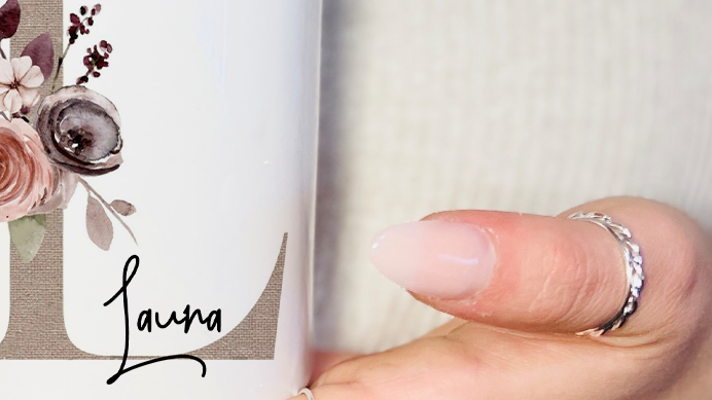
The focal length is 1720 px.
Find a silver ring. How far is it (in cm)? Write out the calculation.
Pixel: (631, 269)
Endpoints: (612, 219), (624, 324)
Apparent span = sqrt((624 - 612)^2 + (324 - 219)^2) = 106 px
Real span ≈ 2.0 cm
Depth = focal length * real span / apparent span = 1720 * 2.0 / 106 = 32.5 cm
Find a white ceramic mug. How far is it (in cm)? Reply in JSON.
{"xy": [79, 148], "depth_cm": 29.1}
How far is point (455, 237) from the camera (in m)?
0.303
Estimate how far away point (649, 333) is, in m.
0.331
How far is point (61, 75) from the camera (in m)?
0.291
